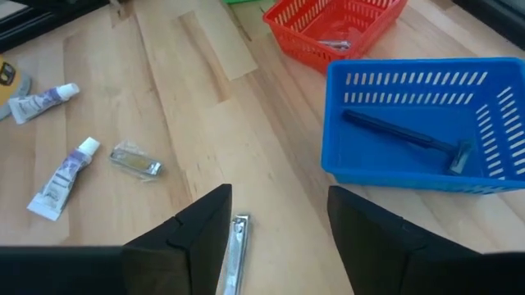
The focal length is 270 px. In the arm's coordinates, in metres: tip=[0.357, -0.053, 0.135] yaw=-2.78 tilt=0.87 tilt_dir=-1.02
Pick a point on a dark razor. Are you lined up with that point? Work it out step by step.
Dark razor: at (407, 134)
Where the gripper would land if lowered straight down: (307, 246)
Error right in the picture ~ 0.101 m
Error up in the picture ~ 0.094 m
Picture right, in the arm's axes = (cos(yaw), sin(yaw)) = (cos(-2.78), sin(-2.78)) = (-0.935, -0.354)
Picture up, in the arm's axes = (-sin(yaw), cos(yaw)) = (0.354, -0.935)
Move = error right * picture right + error up * picture up = 0.101 * (-0.935, -0.354) + 0.094 * (0.354, -0.935) = (-0.061, -0.124) m
Goal = tip + move = (0.357, -0.053) + (-0.061, -0.124) = (0.296, -0.177) m
Length of the move = sqrt((-0.061)**2 + (-0.124)**2) = 0.138 m
Lined up (within 0.02 m)? 0.138 >= 0.02, so no
